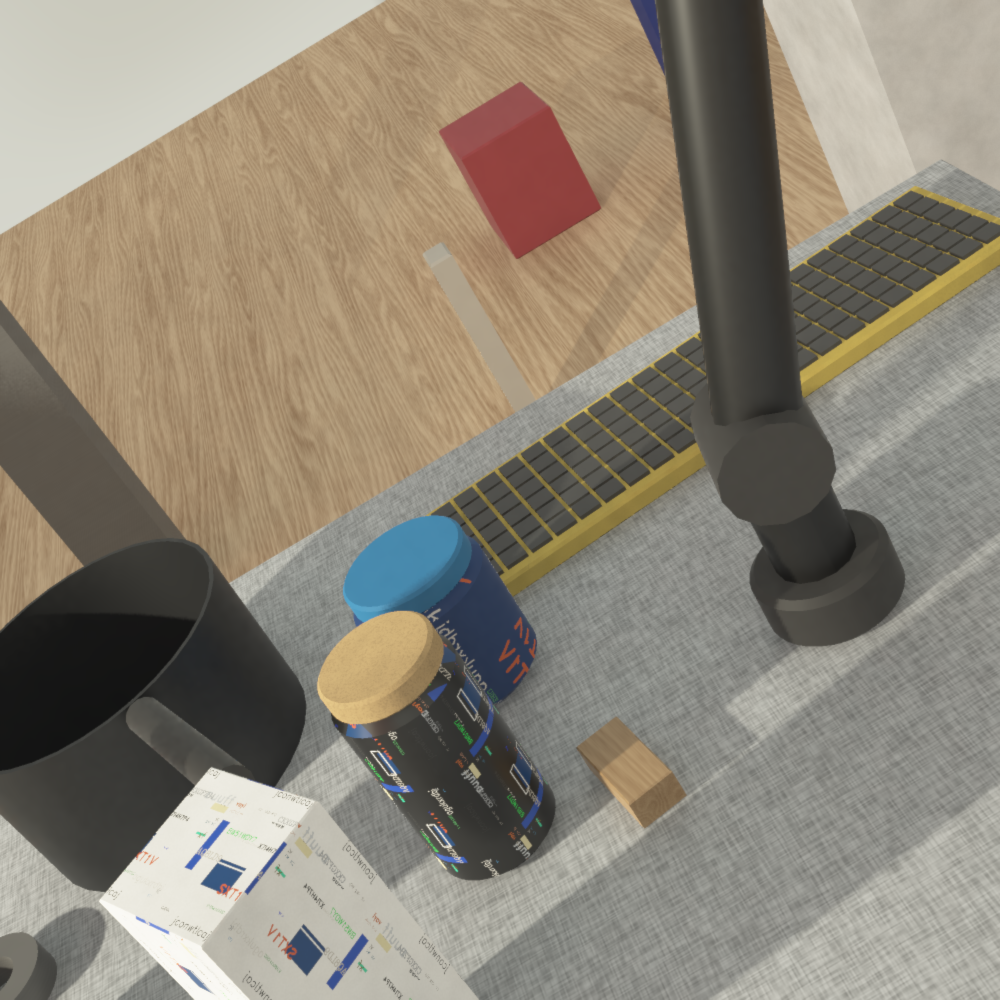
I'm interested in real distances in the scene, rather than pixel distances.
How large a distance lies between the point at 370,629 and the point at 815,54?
3.672 ft

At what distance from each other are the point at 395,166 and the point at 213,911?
3.424 m

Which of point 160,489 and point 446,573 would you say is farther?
point 160,489

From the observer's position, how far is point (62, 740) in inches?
41.77

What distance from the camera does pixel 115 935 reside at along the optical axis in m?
0.918

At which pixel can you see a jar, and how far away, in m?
(447, 596), 0.873 m

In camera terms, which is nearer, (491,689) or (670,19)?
(670,19)

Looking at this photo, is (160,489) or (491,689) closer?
(491,689)

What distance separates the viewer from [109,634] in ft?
3.510

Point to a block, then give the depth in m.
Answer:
(631,772), 0.787 m

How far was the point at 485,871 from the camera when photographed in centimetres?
79.6

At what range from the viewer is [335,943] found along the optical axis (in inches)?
24.46

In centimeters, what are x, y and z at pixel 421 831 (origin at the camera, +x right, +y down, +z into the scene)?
(-4.0, 16.9, 79.1)

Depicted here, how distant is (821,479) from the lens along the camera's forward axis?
2.505 ft

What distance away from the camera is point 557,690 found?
2.946 feet

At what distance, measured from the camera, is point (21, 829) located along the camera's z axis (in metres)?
0.938

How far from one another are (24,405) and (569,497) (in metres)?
1.645

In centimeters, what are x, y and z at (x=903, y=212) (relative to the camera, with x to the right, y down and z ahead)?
(28.4, -20.3, 109.1)

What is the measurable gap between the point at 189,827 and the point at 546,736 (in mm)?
281
